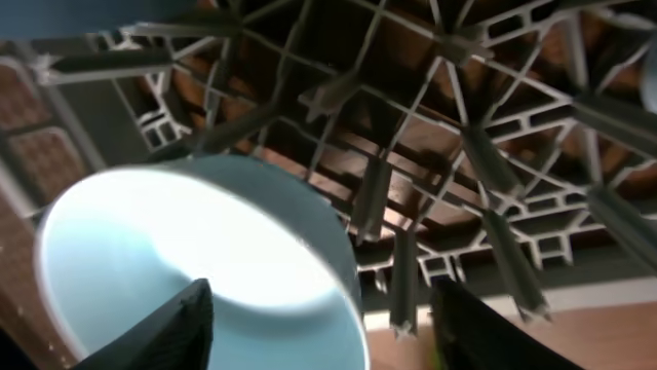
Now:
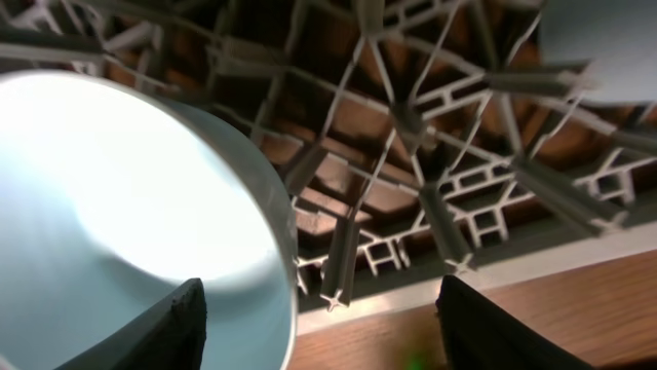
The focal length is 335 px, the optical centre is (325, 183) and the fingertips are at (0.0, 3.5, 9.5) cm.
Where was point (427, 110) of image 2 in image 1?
[502, 134]
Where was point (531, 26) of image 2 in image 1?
[635, 54]
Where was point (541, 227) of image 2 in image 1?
[607, 254]
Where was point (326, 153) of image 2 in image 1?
[391, 171]
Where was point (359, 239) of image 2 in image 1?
[417, 254]
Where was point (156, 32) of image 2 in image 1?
[225, 43]
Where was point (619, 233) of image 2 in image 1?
out of view
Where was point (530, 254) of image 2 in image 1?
[592, 283]
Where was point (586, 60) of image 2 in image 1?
out of view
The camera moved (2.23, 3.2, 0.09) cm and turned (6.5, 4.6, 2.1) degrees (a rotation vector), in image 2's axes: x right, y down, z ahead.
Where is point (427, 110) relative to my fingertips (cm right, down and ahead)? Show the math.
Same point in image 1: (502, 134)
Lens distortion: small
Corrected for the turn = (502, 134) rotated by (-6.5, -4.6, -2.1) degrees = (466, 168)
Shift in y = 168 - 110 = 58 px
Pixels from centre = 168 - 183 = -15 px
Depth = (focal length * move down - pixels from centre * move ahead) / shift = (335 * 3.2 - (-15) * 0.09) / 58 = (1072 - (-1.35)) / 58 = 1073.35 / 58 = 18.5 cm
Right of the camera = (x - centre x) * depth / focal length = (427 - 325) * 18.5 / 335 = 5.6 cm
Down from the camera = (y - centre y) * depth / focal length = (110 - 183) * 18.5 / 335 = -4.0 cm
From the fingertips = (right, down, depth) - fingertips = (5.6, -4.0, 18.5) - (0.0, 3.5, 9.5) = (5.6, -7.5, 9.0) cm
Between the fingers? no
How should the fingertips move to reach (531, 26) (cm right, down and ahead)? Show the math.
Same point in image 1: (635, 54)
Lens distortion: small
Corrected for the turn = (635, 54) rotated by (-6.5, -4.6, -2.1) degrees = (575, 93)
Shift in y = 93 - 26 = 67 px
Pixels from centre = 93 - 183 = -90 px
Depth = (focal length * move down - pixels from centre * move ahead) / shift = (335 * 3.2 - (-90) * 0.09) / 67 = (1072 - (-8.1)) / 67 = 1080.1 / 67 = 16.1 cm
Right of the camera = (x - centre x) * depth / focal length = (531 - 325) * 16.1 / 335 = 9.9 cm
Down from the camera = (y - centre y) * depth / focal length = (26 - 183) * 16.1 / 335 = -7.5 cm
From the fingertips = (right, down, depth) - fingertips = (9.9, -7.5, 16.1) - (0.0, 3.5, 9.5) = (9.9, -11.0, 6.6) cm
Between the fingers? no
